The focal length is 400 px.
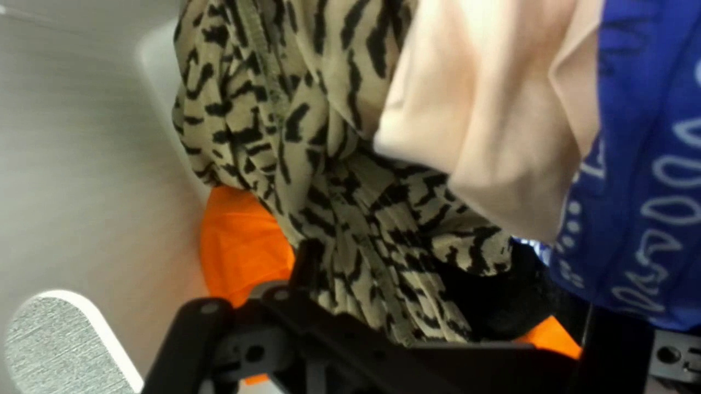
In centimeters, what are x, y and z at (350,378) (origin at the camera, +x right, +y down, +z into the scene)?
(0.0, 3.7, 8.3)

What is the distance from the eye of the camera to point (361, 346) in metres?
0.086

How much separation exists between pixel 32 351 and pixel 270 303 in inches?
47.29

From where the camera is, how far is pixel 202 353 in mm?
90

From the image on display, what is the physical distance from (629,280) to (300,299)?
0.078 meters

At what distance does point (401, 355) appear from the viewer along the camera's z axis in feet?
0.276

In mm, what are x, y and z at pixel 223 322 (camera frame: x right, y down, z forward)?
(-33, 31, 102)

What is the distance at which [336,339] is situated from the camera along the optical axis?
0.291 ft

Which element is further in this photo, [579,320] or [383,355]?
[579,320]

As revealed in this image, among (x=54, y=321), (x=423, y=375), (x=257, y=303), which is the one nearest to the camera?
(x=423, y=375)

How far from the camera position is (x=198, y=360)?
88mm

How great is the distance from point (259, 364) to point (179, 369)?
3.2cm

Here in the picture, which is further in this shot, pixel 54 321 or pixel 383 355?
pixel 54 321

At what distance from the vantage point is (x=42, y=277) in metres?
0.105

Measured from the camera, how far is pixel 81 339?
38.41 inches

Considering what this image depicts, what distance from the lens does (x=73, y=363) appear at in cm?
98.8

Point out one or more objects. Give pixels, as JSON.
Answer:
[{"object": "animal-print cloth", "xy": [306, 109]}]

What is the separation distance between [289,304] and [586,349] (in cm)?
7.1
